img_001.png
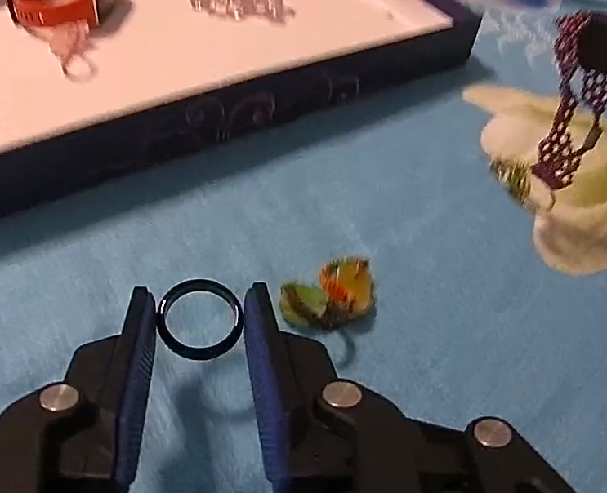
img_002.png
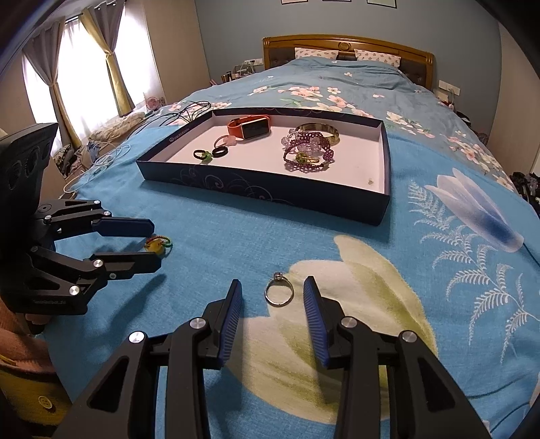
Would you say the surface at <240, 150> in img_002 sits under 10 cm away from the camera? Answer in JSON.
{"answer": false}
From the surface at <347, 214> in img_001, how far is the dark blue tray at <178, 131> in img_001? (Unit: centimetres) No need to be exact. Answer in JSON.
{"answer_cm": 7}
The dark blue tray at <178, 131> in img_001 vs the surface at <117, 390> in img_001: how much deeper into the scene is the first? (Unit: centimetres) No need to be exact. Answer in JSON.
{"answer_cm": 10}
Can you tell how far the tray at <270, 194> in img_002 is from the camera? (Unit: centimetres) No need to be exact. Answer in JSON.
{"answer_cm": 18}
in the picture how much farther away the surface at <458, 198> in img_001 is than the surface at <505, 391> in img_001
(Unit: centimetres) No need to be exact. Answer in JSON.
{"answer_cm": 5}
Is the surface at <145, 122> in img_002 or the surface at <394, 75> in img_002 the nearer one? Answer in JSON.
{"answer": "surface at <145, 122> in img_002"}
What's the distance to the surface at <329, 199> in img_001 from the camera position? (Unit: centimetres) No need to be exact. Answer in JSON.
{"answer_cm": 20}
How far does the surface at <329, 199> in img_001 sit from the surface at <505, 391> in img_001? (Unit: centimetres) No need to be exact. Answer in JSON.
{"answer_cm": 10}
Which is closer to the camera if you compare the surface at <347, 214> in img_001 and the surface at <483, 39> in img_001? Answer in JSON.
{"answer": "surface at <347, 214> in img_001"}
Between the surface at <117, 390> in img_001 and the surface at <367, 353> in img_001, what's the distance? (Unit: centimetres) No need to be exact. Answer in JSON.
{"answer_cm": 9}
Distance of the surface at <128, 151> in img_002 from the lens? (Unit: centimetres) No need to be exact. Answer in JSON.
{"answer_cm": 35}
